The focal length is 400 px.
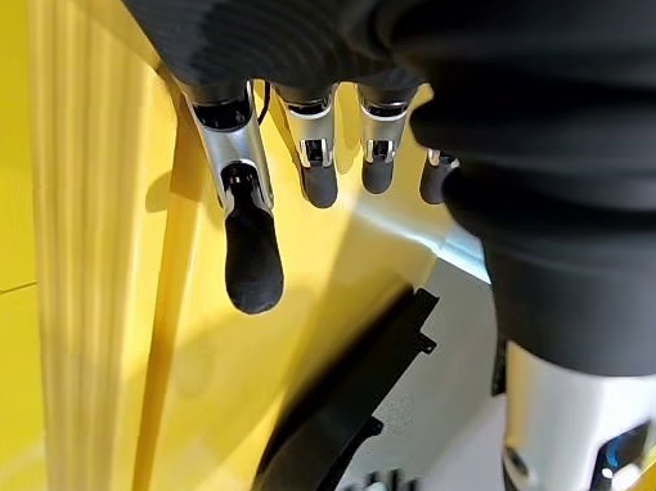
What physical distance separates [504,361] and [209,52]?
0.279 ft

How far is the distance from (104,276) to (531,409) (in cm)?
14.6

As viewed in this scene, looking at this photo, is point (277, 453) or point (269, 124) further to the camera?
point (277, 453)

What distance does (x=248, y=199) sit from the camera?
0.122 m

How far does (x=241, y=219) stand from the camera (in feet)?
0.393

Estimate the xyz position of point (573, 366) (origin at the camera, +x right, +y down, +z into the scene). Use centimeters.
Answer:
(3.6, 1.8, 5.8)

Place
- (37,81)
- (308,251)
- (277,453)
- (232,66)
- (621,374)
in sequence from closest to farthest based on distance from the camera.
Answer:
(621,374)
(232,66)
(37,81)
(308,251)
(277,453)

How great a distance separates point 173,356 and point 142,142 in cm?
9.4

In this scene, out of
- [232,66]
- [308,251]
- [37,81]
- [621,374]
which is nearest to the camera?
[621,374]

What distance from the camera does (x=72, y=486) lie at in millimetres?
240

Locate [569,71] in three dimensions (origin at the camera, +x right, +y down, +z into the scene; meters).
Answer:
(0.026, -0.019, 0.044)

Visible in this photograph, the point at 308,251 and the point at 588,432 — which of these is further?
the point at 308,251

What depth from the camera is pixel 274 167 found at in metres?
0.172

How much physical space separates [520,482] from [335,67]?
0.092 meters

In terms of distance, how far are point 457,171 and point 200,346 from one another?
0.156 meters

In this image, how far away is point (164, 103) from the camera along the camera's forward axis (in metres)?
0.119

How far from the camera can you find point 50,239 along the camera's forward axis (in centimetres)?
16.8

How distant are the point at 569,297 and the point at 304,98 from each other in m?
0.102

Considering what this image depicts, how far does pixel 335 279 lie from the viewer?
11.54 inches

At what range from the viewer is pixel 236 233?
118 mm

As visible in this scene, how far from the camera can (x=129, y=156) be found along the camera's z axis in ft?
0.412

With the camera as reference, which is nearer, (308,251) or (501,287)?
(501,287)

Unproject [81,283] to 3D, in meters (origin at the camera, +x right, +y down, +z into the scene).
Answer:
(-0.098, 0.015, 0.163)
